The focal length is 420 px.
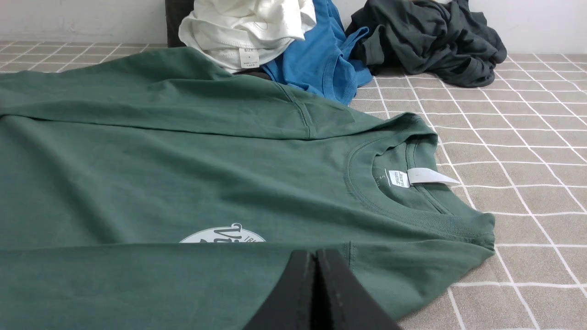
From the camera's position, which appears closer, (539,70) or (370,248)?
(370,248)

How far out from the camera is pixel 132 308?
28.0cm

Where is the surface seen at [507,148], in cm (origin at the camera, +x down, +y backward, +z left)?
(-2.6, -45.5, -22.3)

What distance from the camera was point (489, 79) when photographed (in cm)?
60.1

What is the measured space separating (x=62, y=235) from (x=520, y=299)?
348 mm

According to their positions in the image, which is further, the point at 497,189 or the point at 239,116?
the point at 239,116

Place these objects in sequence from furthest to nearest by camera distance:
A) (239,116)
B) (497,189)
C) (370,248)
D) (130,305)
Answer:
(239,116) → (497,189) → (370,248) → (130,305)

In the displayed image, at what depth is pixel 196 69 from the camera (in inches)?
21.19

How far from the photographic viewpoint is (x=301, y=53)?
60.7 centimetres

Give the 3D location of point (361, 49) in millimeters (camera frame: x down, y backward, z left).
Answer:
(-182, -614, -87)

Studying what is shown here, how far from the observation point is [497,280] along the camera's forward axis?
30.4 cm

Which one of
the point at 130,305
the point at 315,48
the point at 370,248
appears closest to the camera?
the point at 130,305

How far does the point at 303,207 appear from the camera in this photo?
0.366m

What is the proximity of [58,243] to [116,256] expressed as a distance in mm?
52

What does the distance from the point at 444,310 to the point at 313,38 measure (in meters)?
0.446

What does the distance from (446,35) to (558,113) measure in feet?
0.623

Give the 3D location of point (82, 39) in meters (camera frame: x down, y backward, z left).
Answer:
(-0.233, -0.732, 0.384)

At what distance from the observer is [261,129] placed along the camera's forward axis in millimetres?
489

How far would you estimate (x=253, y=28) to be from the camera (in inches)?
22.38

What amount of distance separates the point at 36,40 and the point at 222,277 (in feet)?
2.206

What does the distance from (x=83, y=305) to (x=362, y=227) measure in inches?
8.41

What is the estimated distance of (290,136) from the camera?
478 mm

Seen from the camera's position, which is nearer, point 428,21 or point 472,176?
point 472,176
